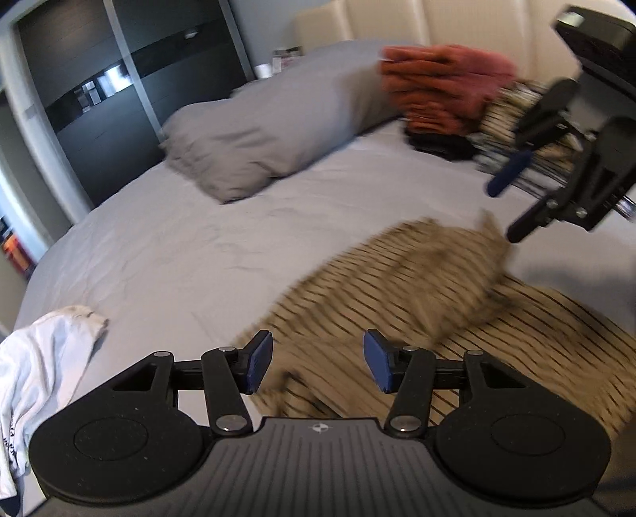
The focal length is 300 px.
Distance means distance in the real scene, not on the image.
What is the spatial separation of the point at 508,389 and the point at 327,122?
74.6 cm

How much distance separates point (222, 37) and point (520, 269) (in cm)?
259.7

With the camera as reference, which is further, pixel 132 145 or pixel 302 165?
pixel 132 145

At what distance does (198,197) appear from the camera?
2.462ft

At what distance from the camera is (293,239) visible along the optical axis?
1.613ft

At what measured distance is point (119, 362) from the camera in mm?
379

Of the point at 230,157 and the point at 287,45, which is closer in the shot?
the point at 230,157

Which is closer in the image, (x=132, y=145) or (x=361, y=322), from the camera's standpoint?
(x=361, y=322)

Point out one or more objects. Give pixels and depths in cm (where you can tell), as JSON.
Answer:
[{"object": "crumpled white garment", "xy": [36, 365]}, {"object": "grey pillow", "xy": [270, 131], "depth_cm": 68.4}]

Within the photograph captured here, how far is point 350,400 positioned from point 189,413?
207 millimetres

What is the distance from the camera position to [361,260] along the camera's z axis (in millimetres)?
350

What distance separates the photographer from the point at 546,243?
34.2 centimetres

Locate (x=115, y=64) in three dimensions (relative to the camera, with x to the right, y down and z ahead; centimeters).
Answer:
(-152.4, -149.2, 138.8)

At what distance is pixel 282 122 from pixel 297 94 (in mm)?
116

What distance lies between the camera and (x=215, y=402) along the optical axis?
0.221ft

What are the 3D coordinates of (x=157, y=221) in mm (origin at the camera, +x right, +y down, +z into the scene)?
(-455, -124, 723)

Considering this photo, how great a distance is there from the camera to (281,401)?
23.6cm

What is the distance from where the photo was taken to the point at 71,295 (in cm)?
59.0
